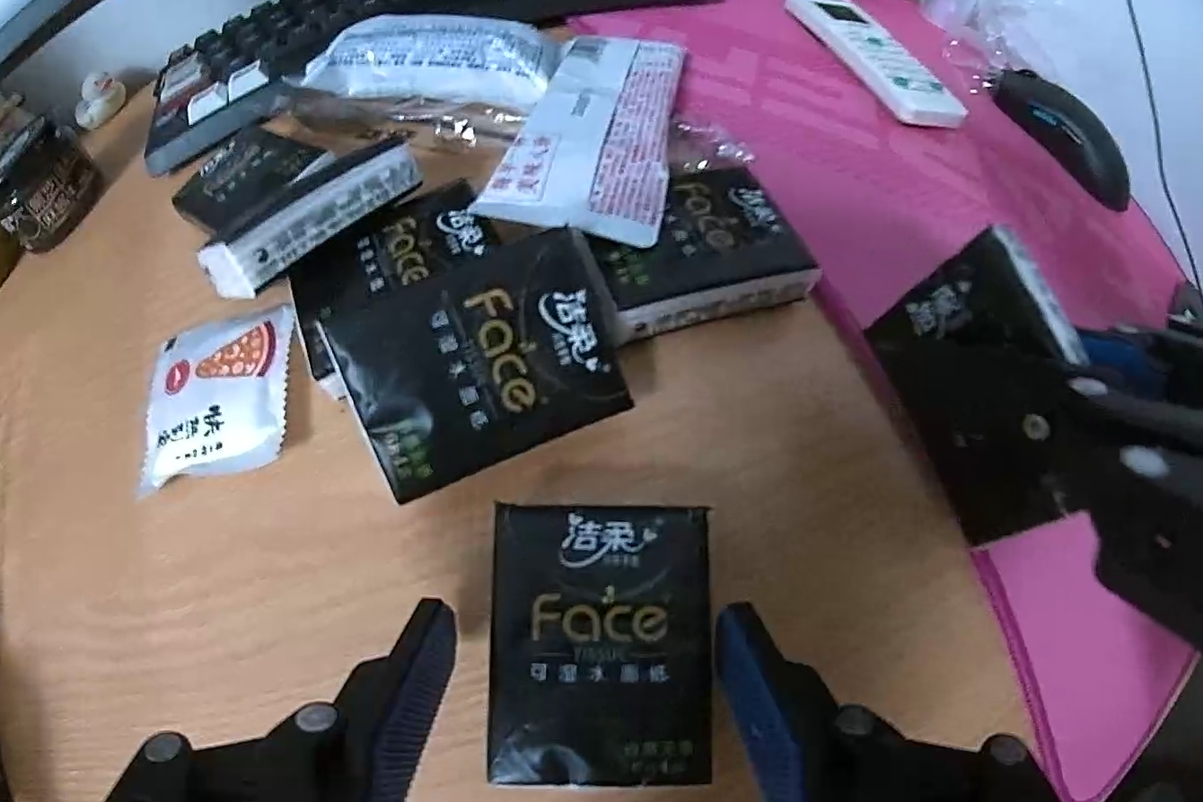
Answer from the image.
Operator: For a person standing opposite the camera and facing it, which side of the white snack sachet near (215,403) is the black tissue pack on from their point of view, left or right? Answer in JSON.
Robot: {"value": "left"}
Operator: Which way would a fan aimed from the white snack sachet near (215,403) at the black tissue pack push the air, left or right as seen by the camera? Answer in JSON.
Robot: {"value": "right"}
